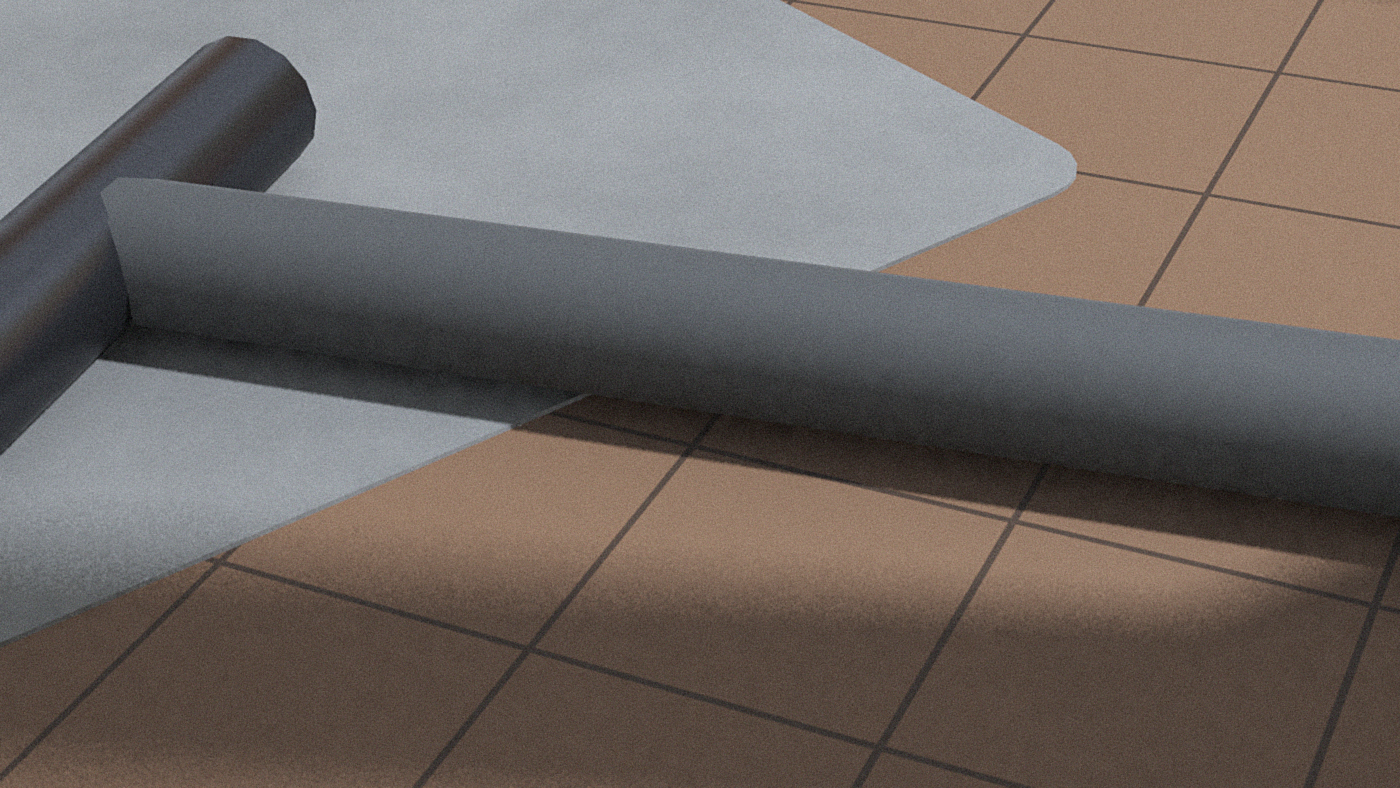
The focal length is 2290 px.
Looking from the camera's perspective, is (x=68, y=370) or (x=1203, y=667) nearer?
(x=1203, y=667)

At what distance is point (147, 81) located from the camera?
472 mm

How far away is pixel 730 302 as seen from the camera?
34.3 cm

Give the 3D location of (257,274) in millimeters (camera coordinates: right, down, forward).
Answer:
(-71, -19, 366)

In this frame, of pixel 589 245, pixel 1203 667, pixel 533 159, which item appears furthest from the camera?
pixel 533 159

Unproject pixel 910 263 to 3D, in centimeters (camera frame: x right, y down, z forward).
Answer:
(3.6, -2.3, 39.7)

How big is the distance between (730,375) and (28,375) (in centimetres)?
10.8

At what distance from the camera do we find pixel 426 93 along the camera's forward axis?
0.461 metres

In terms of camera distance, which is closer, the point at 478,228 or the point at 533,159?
the point at 478,228

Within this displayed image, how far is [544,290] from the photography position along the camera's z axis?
1.153ft

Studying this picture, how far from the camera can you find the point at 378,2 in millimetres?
499

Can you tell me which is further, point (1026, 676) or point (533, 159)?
point (533, 159)

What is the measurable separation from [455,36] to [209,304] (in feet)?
0.426

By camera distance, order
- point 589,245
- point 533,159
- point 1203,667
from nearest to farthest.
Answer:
point 1203,667 → point 589,245 → point 533,159

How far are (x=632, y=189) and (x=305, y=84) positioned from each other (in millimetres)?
64

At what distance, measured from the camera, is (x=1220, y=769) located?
0.290 meters

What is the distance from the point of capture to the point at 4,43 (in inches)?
19.35

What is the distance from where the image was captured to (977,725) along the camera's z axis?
0.982 feet

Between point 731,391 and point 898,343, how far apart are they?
2.8 centimetres

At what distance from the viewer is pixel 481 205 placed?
42.1 centimetres

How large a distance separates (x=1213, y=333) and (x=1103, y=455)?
0.92 inches

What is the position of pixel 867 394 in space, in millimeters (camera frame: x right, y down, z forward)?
(25, 0, 337)

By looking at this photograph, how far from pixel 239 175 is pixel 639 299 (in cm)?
9.6
